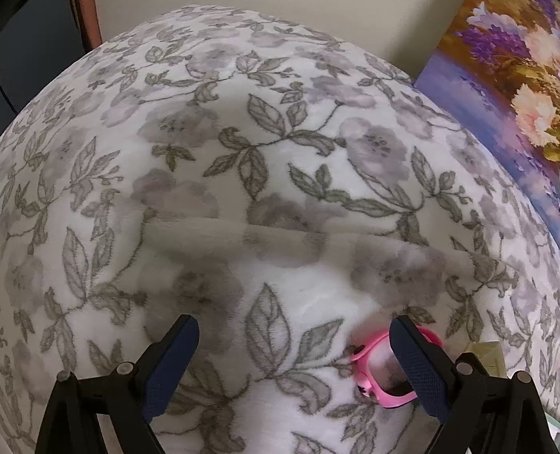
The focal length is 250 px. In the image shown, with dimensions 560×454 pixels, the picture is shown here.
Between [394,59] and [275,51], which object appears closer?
[275,51]

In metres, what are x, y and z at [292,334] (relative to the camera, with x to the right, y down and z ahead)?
(0.007, 0.061, 0.128)

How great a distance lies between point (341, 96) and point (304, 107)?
4.8cm

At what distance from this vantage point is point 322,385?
11.7cm

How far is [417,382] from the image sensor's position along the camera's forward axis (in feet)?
0.227

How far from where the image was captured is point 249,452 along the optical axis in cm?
9.6

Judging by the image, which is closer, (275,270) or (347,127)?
(275,270)

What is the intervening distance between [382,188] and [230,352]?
6.14 inches

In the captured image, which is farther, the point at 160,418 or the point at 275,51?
the point at 275,51

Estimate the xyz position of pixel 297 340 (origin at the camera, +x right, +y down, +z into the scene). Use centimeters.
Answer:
(0.9, 6.4, 12.7)

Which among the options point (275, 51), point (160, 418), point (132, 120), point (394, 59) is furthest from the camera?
point (394, 59)

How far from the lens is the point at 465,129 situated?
23.5cm

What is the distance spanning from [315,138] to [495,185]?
8.81 inches

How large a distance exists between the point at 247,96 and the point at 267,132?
0.052m

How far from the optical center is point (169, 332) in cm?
8.8

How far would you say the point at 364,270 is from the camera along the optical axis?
0.145 meters

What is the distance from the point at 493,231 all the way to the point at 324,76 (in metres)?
0.239

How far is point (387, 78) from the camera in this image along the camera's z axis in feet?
0.811

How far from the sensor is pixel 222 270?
137 millimetres

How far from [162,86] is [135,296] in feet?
0.679

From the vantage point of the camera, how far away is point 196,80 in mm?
207

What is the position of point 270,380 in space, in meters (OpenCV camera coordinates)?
(-0.006, 0.085, 0.117)

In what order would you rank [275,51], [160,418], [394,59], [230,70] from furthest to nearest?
[394,59]
[275,51]
[230,70]
[160,418]
